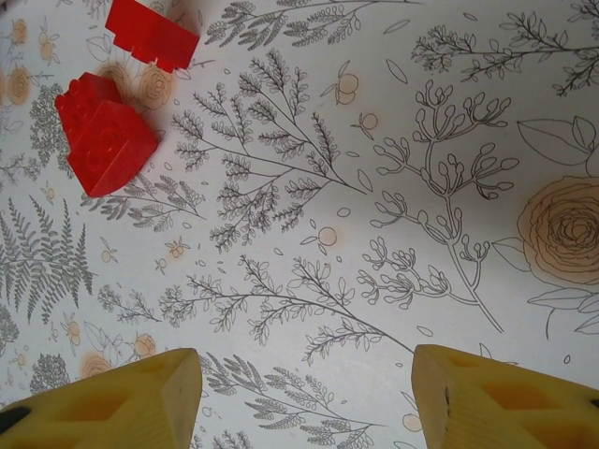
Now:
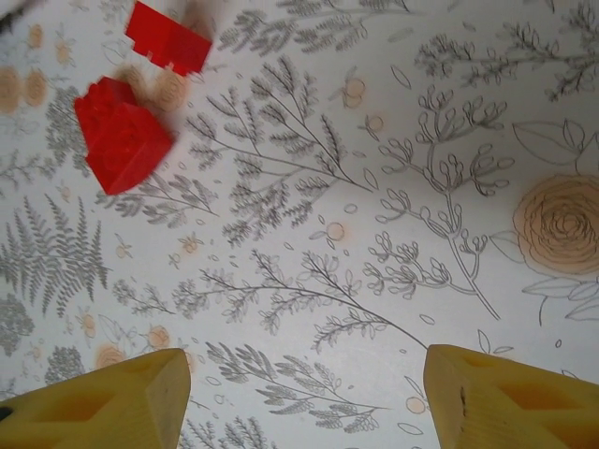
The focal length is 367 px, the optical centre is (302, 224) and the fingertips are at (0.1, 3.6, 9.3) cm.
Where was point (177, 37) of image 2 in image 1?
[161, 31]
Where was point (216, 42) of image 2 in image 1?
[203, 36]
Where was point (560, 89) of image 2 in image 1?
[569, 83]
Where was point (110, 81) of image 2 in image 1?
[94, 78]
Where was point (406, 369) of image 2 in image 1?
[403, 384]
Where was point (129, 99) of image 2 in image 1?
[113, 97]
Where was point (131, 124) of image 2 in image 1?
[113, 123]
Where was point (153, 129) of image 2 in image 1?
[138, 128]
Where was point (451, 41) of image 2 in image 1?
[451, 33]
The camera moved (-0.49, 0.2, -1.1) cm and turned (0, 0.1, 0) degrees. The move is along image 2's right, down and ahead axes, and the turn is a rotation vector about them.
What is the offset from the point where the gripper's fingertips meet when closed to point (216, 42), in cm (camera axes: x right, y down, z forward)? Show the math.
In image 1: (203, 36)
Lens distortion: small
Without the rotation = (203, 36) rotated by (0, -0.1, 0) degrees = (202, 36)
Shift in x = 202 - 216 = -14 px
Pixels from centre = 202 - 302 = -100 px
Depth = (focal length * move right - pixels from centre * move ahead) / shift = (367 * (-0.49) - (-100) * (-1.1)) / (-14) = (-179.83 - 110) / (-14) = -289.83 / (-14) = 20.7 cm
Right of the camera = (x - centre x) * depth / focal length = (216 - 302) * 20.7 / 367 = -4.9 cm
Down from the camera = (y - centre y) * depth / focal length = (42 - 224) * 20.7 / 367 = -10.3 cm
Offset = (right, down, depth) - fingertips = (-4.9, -10.3, 20.7) - (0.1, 3.6, 9.3) = (-5.0, -13.9, 11.4) cm
Between the fingers? no
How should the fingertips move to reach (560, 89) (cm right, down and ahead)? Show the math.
In image 1: (569, 83)
Lens distortion: small
Without the rotation = (569, 83) rotated by (0, -0.1, 0) degrees = (568, 83)
Shift in x = 568 - 560 = 8 px, too small to triangulate
Estimated depth: about 13.9 cm
Right of the camera: about 9.9 cm
Down from the camera: about -5.2 cm
Offset = (right, down, depth) - fingertips = (9.9, -5.2, 13.9) - (0.1, 3.6, 9.3) = (9.8, -8.8, 4.6) cm
Between the fingers? no
